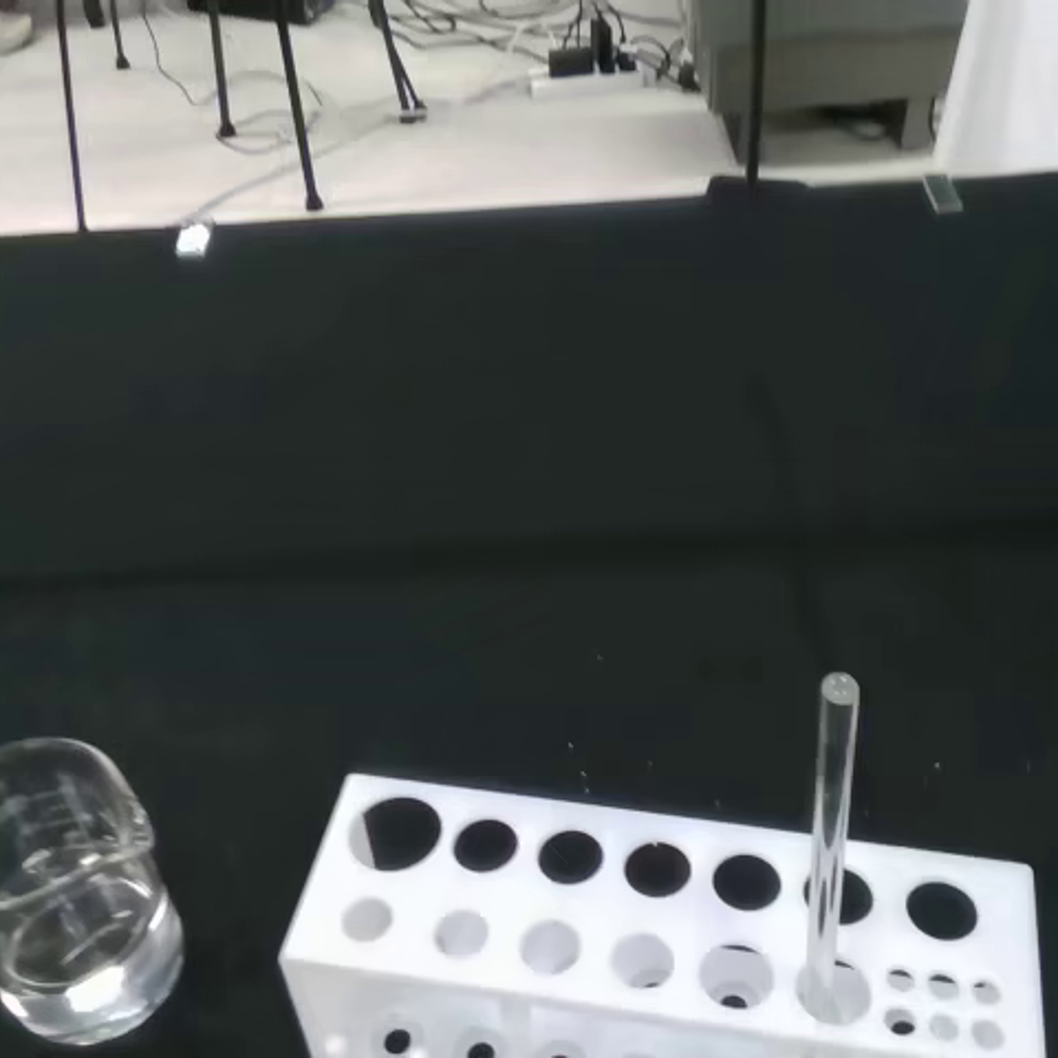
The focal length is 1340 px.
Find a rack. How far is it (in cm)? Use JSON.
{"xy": [666, 926], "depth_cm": 41.8}
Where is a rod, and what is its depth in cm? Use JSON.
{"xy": [829, 829], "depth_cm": 31.7}
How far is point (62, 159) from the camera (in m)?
2.547
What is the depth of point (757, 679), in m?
0.603
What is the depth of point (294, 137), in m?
2.573
